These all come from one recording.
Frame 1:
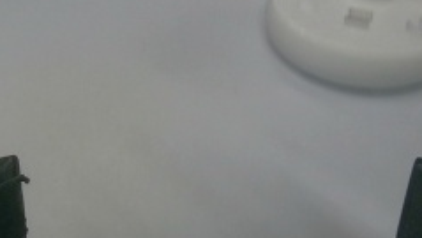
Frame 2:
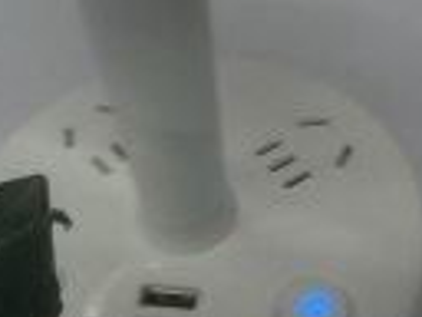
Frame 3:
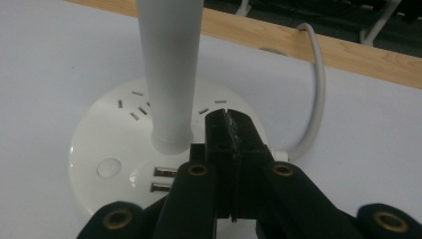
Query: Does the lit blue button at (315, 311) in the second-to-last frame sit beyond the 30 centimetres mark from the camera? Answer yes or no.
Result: no
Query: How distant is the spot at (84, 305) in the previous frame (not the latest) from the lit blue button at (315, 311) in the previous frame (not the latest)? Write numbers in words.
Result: five centimetres
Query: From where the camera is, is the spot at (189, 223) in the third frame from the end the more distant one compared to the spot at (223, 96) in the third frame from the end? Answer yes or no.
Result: no
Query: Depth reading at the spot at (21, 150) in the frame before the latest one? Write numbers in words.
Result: nineteen centimetres
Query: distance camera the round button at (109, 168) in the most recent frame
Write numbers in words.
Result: thirteen centimetres
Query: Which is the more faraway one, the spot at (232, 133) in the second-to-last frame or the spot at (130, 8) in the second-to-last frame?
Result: the spot at (232, 133) in the second-to-last frame
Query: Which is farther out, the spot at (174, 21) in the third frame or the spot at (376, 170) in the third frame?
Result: the spot at (376, 170) in the third frame
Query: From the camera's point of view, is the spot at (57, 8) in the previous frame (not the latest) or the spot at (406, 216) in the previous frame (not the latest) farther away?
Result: the spot at (57, 8) in the previous frame (not the latest)
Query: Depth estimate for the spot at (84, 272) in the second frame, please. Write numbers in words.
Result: seventeen centimetres
